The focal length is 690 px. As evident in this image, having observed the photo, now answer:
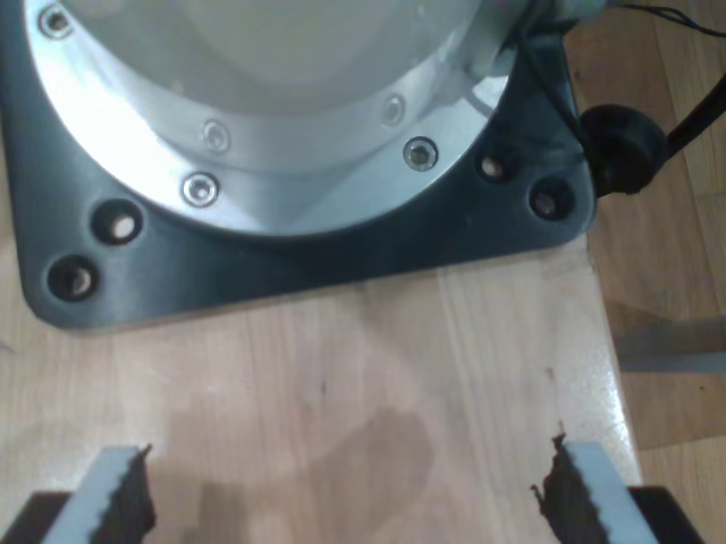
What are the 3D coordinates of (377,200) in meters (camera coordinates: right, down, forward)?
(0.003, -0.018, 0.159)

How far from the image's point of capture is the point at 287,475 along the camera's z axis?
176 mm

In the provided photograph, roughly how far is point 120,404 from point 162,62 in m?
0.109

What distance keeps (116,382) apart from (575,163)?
132 mm

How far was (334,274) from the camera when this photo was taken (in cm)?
16.3

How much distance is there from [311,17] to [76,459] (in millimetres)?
137

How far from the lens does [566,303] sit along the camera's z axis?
18.7 centimetres

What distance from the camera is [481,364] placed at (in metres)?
0.184

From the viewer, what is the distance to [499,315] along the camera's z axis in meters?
0.186

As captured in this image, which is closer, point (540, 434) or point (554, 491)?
point (554, 491)

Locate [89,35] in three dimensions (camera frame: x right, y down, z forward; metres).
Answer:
(-0.037, -0.032, 0.094)

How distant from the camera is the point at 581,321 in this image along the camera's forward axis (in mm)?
187

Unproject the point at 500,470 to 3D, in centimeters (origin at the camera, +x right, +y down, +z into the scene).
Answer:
(3.5, 5.0, 18.1)

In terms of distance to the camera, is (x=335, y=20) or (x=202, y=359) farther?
(x=202, y=359)

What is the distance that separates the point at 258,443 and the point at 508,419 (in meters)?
0.065

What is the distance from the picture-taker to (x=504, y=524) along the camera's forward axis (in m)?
0.179

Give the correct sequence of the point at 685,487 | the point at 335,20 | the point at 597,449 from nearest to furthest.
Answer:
the point at 335,20 → the point at 597,449 → the point at 685,487

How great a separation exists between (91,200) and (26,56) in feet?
0.131

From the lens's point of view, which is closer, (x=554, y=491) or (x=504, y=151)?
(x=554, y=491)

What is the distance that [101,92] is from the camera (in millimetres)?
163

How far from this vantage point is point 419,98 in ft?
0.354

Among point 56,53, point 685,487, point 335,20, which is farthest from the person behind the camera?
point 685,487

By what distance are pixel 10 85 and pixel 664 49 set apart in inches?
40.50
